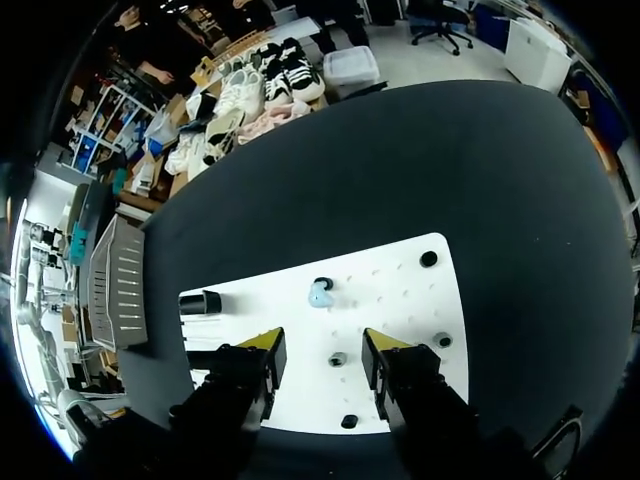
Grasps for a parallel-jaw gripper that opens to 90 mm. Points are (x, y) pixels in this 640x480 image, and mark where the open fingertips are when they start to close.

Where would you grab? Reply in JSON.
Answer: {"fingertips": [[212, 272], [231, 330]]}

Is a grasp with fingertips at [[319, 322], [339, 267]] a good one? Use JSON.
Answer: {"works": true}

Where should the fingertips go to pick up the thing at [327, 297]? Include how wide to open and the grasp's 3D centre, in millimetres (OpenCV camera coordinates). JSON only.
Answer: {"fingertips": [[311, 310], [345, 280]], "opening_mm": 35, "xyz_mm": [3, 33, 153]}

